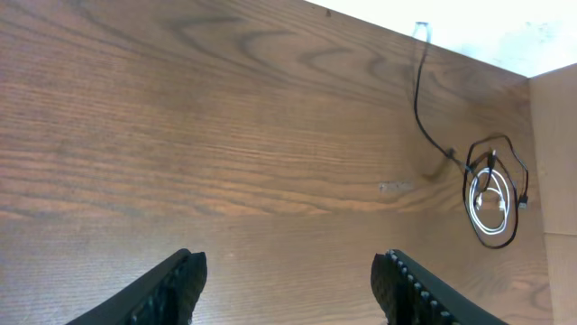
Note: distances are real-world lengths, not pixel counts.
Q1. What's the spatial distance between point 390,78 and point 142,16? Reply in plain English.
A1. That's roughly 42.8 centimetres.

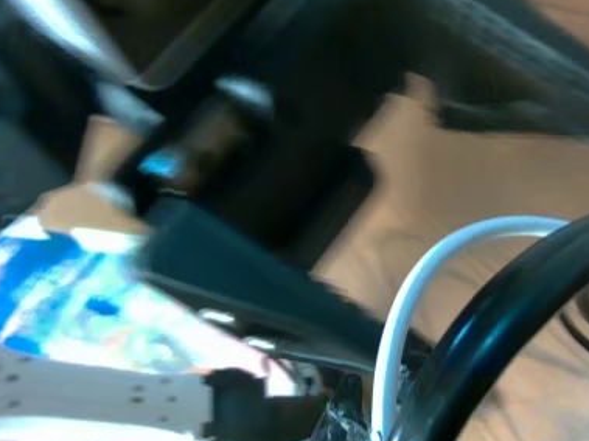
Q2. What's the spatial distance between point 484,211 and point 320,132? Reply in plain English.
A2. That's roughly 27.8 centimetres.

